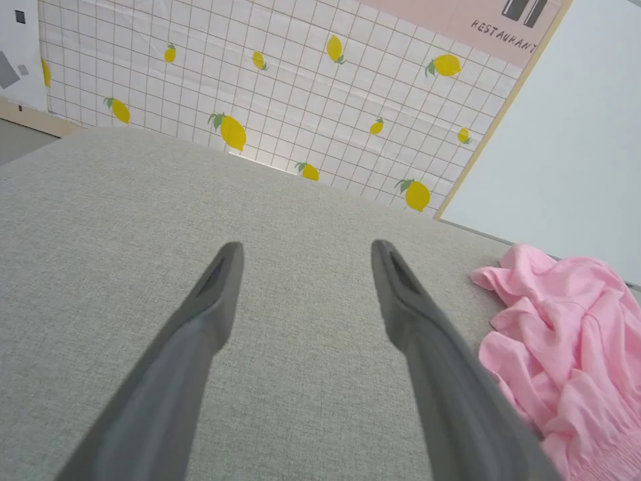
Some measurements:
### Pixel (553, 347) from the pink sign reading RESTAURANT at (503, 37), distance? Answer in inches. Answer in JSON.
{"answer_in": 31.9}

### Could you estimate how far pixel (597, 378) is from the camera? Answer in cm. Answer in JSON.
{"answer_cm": 24.2}

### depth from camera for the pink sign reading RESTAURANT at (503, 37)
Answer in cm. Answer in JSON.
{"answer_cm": 77.5}

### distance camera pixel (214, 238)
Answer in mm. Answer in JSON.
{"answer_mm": 287}

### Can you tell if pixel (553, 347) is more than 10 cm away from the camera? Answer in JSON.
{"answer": true}

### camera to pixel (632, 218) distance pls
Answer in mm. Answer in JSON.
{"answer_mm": 1214}

